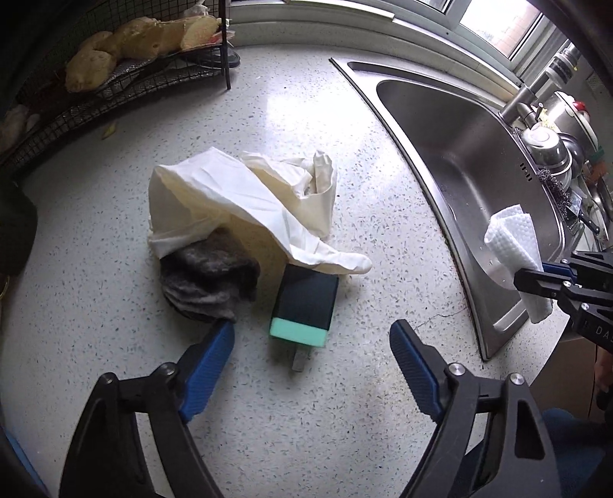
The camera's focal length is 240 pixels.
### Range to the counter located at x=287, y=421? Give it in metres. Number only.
0.113

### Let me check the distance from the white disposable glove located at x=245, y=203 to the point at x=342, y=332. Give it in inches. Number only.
3.7

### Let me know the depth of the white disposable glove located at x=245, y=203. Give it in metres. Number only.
0.090

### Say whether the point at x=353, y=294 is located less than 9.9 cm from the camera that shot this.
No

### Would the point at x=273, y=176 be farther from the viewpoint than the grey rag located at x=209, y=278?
Yes

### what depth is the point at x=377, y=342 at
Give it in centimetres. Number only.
13.9

